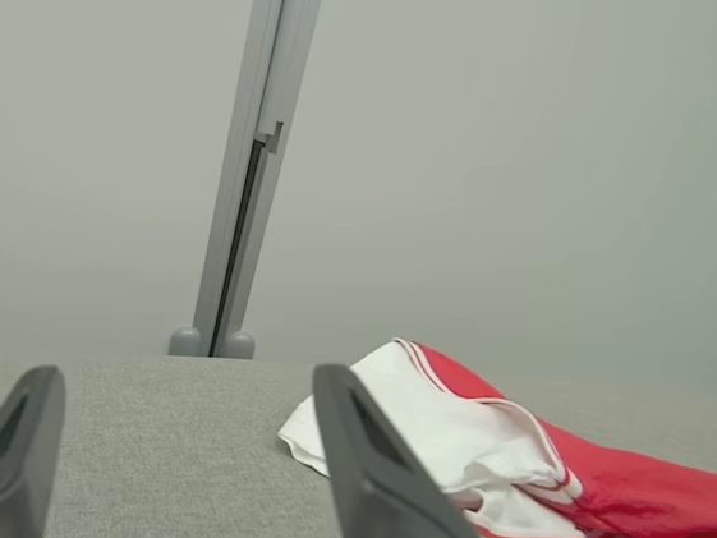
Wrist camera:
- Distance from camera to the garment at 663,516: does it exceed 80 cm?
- No.
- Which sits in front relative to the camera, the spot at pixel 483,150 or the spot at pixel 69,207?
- The spot at pixel 69,207.
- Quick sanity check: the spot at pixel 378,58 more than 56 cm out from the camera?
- Yes.
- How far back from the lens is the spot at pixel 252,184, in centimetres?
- 76.0 cm.
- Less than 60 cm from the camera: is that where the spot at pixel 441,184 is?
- No.
